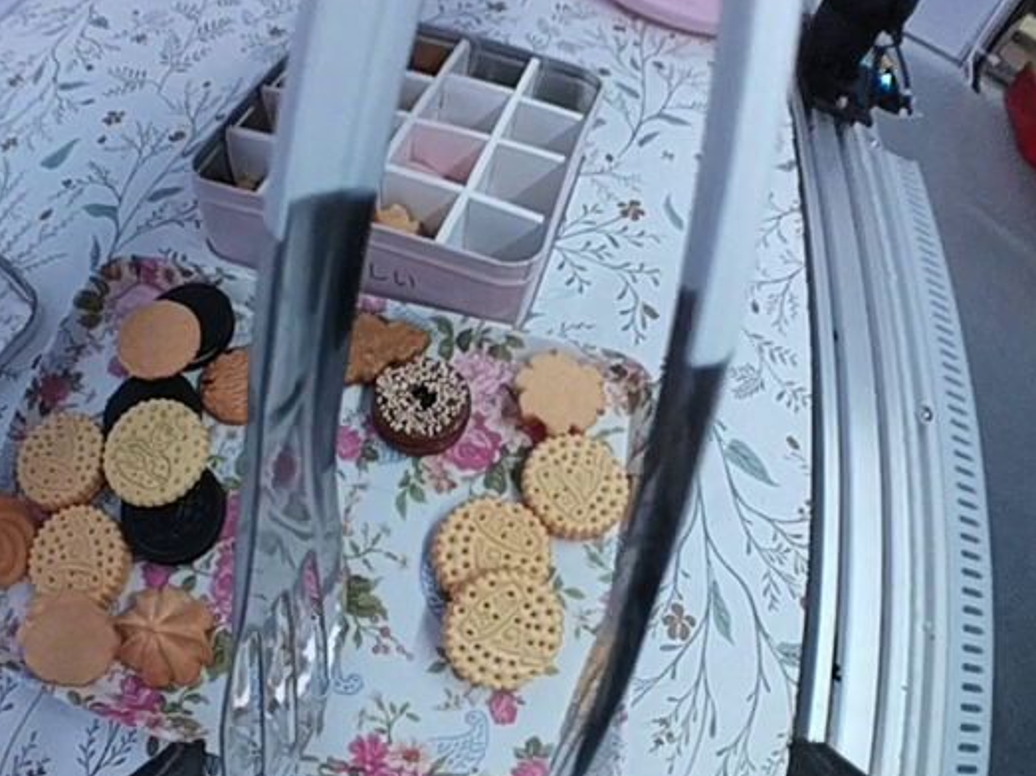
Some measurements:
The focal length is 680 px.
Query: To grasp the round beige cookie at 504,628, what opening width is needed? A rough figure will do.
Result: 0.05 meters.
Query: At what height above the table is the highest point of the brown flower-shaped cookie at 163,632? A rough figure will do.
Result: 0.02 meters.
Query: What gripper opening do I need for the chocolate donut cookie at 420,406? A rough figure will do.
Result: 0.04 meters.
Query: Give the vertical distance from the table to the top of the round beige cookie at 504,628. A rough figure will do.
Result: 0.03 meters.
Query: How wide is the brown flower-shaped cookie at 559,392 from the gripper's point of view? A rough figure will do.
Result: 0.04 meters.
